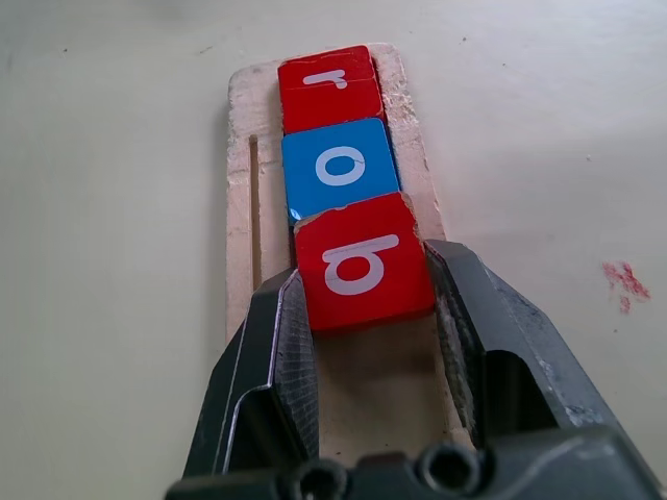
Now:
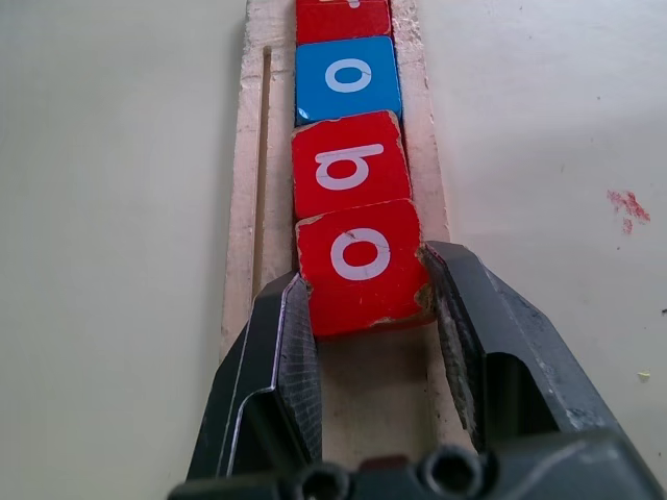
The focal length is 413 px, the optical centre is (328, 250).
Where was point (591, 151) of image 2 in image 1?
[582, 217]
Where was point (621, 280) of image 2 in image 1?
[622, 366]
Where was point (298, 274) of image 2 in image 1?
on the gripper
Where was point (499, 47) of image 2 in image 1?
[481, 105]
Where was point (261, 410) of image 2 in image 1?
on the gripper
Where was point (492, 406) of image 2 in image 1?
on the gripper
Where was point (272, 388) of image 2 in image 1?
on the gripper
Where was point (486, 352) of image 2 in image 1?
on the gripper
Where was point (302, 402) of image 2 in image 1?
on the gripper
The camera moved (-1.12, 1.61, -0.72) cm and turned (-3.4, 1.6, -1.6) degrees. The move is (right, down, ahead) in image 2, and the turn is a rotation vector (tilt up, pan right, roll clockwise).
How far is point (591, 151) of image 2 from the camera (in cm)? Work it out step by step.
In image 1: (582, 217)
Lens distortion: small
Without the rotation = (582, 217) rotated by (3.4, -1.6, 1.6) degrees = (569, 200)
Disparity in y = 200 - 151 = 49 px
Pixels from centre = 200 - 250 = -50 px
Depth = (focal length * move down - pixels from centre * move ahead) / disparity = (413 * 1.61 - (-50) * (-0.72)) / 49 = (664.93 - 36) / 49 = 628.93 / 49 = 12.8 cm
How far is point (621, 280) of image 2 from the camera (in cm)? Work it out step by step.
In image 1: (622, 366)
Lens distortion: small
Without the rotation = (622, 366) rotated by (3.4, -1.6, 1.6) degrees = (598, 346)
Disparity in y = 346 - 280 = 66 px
Pixels from centre = 346 - 250 = 96 px
Depth = (focal length * move down - pixels from centre * move ahead) / disparity = (413 * 1.61 - 96 * (-0.72)) / 66 = (664.93 - (-69.12)) / 66 = 734.05 / 66 = 11.1 cm
